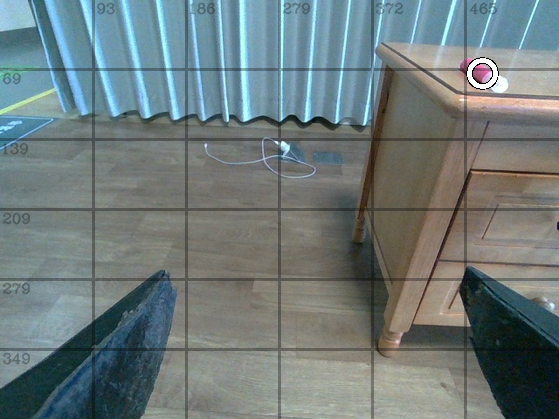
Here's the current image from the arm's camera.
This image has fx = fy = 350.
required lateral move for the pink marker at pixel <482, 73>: right
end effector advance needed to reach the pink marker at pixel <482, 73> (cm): 36.9
